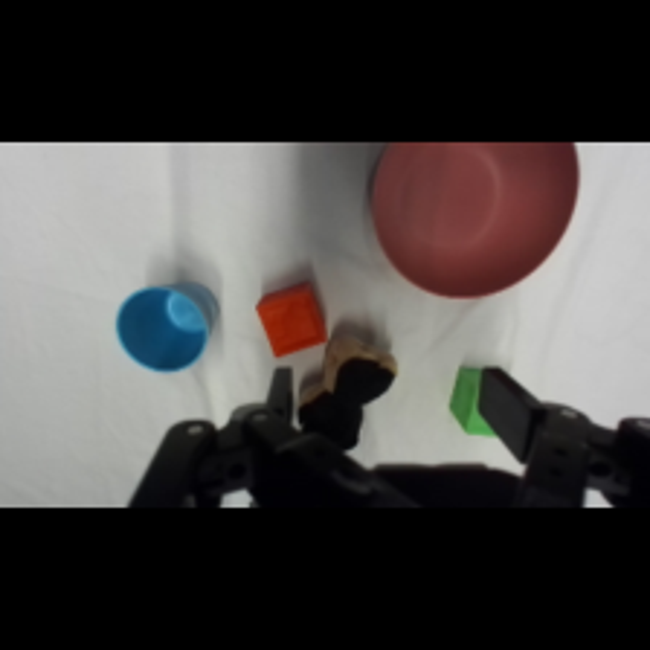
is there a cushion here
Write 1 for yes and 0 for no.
0
In the actual world, pixel column 410, row 294 is how far from pixel column 378, row 332?
5.5 cm.
Can you tell how far the pink bowl @ column 474, row 216 is from the camera? Not visible? Then just say "absent".
36.0 cm.
